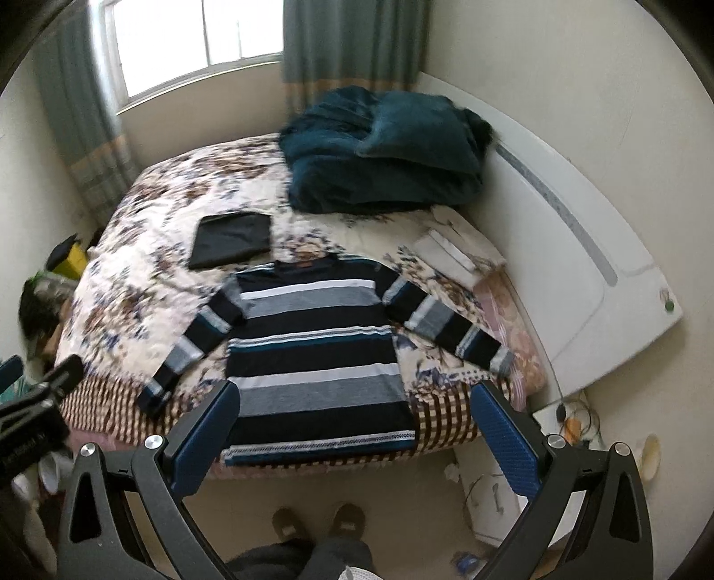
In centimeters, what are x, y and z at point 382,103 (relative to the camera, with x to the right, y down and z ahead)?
(5.9, -43.5, 47.7)

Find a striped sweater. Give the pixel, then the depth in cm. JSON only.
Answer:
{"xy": [313, 353], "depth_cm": 39.5}

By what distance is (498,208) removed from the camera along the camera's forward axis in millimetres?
500

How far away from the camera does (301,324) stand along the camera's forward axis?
41.9cm

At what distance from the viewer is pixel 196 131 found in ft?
2.902

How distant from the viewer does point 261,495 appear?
29.02 inches

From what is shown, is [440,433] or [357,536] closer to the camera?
[440,433]

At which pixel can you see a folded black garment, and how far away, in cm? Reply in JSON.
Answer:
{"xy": [232, 241], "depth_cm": 50.8}

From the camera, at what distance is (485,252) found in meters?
0.482

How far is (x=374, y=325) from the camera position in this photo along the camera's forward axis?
44.0 cm

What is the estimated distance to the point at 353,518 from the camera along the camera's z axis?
2.237ft

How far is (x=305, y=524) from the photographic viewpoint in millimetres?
689

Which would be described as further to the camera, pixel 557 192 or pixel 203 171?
pixel 203 171

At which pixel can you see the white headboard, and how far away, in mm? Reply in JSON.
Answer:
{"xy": [580, 250], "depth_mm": 322}

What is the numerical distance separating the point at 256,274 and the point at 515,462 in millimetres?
467

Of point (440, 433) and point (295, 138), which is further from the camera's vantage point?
point (295, 138)

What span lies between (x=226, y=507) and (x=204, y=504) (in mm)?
93

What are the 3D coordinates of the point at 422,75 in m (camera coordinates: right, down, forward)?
(0.204, -0.693, 0.596)

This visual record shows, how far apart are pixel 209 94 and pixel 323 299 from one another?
1.070 meters

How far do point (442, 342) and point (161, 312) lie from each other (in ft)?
1.655
